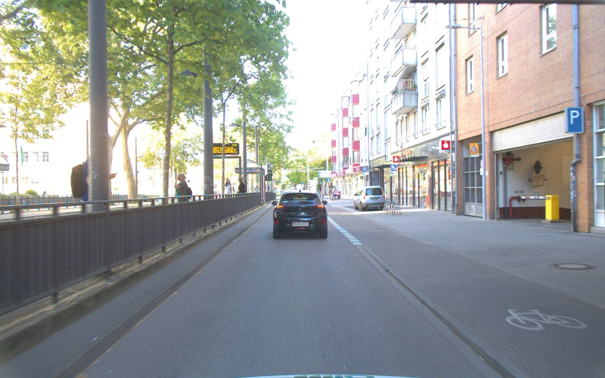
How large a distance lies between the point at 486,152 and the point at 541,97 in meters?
5.40

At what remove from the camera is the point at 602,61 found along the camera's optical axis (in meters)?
15.2

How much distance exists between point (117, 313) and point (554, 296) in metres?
5.69

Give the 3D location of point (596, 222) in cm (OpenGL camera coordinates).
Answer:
(909, -109, -1601)

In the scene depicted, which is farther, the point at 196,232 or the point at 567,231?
the point at 567,231

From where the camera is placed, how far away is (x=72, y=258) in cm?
543

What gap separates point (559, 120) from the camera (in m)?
18.0

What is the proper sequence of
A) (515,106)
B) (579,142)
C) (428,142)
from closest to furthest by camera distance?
(579,142) → (515,106) → (428,142)

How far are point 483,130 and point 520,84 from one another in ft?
11.4

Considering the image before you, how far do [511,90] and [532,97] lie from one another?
1929 mm

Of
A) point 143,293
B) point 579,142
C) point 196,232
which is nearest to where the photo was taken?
point 143,293

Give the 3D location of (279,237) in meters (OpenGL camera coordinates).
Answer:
(-0.83, -1.47, -15.29)

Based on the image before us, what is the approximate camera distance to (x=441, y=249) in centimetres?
1306

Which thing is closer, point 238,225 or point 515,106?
point 238,225

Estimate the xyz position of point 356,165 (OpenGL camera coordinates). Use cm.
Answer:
(610, 246, -6372)

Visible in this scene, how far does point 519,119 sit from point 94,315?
18985 millimetres

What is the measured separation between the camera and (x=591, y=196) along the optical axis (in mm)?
16030

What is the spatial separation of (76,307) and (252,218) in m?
19.6

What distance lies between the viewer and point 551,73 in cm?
1820

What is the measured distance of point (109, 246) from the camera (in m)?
6.51

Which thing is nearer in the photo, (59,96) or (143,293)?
(143,293)

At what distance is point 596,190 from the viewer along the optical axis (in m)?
16.0

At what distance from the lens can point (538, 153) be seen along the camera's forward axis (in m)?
24.1
